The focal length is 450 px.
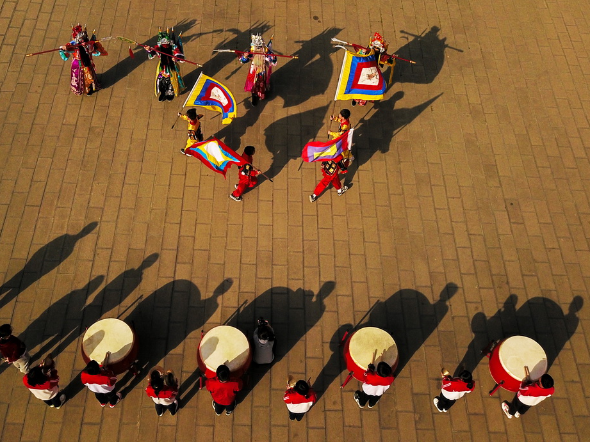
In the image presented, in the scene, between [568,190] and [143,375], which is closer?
[143,375]

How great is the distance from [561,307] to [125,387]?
8955 millimetres

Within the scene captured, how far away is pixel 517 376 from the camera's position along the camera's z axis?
8092 millimetres

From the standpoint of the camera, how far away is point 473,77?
12811mm

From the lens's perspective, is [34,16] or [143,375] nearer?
[143,375]

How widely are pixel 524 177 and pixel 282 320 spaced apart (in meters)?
7.02

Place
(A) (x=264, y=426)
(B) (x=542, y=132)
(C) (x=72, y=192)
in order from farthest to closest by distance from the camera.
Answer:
(B) (x=542, y=132) → (C) (x=72, y=192) → (A) (x=264, y=426)

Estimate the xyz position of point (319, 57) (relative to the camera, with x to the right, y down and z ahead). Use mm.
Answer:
(709, -4670, 12846)

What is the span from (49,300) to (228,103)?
5.46 m

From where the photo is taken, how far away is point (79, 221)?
968 cm

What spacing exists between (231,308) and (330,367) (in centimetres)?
225

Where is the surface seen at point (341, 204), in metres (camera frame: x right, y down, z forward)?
(1.08, -0.39, 10.48)

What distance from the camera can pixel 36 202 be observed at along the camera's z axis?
32.2ft

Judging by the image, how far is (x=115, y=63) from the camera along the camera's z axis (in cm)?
1210

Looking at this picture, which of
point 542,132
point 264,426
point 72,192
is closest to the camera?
point 264,426

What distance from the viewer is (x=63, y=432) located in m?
7.77

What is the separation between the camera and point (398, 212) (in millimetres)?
10474

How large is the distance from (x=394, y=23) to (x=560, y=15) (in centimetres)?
544

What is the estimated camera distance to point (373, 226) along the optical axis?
33.6 ft

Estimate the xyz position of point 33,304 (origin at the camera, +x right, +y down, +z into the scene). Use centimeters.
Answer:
(-513, 163, 873)

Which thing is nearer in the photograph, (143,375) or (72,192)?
(143,375)

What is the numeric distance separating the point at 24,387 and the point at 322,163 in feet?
23.7

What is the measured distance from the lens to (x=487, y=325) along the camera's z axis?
30.7 ft
